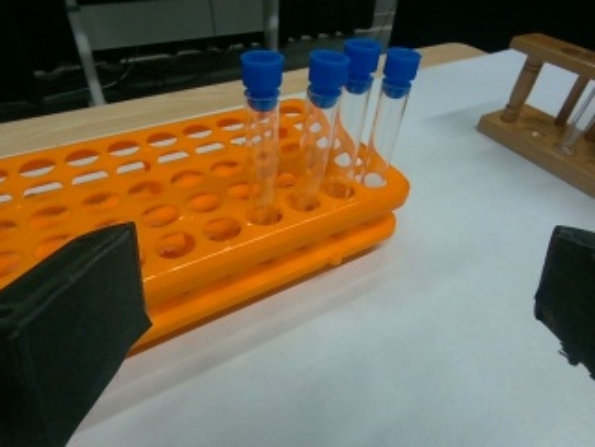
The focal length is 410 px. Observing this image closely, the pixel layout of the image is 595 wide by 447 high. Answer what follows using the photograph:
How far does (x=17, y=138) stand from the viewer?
0.357 meters

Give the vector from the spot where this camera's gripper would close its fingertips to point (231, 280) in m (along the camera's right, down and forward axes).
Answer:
(-0.042, 0.020, 0.082)

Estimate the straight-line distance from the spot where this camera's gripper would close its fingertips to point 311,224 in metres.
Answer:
0.087

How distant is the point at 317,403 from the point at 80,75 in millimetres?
2115

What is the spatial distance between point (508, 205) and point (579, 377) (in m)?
0.136

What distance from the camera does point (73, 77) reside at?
1.855 m

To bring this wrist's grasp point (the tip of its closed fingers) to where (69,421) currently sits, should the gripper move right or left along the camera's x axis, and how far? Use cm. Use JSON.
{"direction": "left", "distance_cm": 4.8}

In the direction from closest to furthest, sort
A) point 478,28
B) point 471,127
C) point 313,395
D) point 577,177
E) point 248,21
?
1. point 313,395
2. point 577,177
3. point 471,127
4. point 478,28
5. point 248,21

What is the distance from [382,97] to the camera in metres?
0.197

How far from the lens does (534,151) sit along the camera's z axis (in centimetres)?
34.0

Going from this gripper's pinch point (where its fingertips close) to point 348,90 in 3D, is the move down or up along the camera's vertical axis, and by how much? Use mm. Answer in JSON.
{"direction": "up", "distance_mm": 67}

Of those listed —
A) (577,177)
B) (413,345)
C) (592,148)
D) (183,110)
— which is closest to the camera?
(413,345)

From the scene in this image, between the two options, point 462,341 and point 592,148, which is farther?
point 592,148

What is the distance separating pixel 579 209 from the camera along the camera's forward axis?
29.9 centimetres

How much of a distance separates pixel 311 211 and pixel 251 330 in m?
0.068

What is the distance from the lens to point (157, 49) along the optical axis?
1.983 m

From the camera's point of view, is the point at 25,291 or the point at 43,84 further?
the point at 43,84

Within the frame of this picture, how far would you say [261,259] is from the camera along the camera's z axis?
0.631ft

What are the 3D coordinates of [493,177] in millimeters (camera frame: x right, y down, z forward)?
(158, -37, 323)

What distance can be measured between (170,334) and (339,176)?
4.57 inches

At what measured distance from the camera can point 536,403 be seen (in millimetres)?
185

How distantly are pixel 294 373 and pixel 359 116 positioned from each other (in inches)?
4.89

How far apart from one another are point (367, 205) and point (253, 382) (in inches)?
4.13

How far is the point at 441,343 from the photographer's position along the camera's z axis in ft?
0.675

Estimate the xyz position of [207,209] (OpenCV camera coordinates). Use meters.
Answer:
(-0.046, -0.007, 0.206)

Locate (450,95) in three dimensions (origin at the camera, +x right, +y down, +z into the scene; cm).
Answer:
(16.7, -13.9, 43.8)

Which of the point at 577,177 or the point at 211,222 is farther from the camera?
the point at 577,177
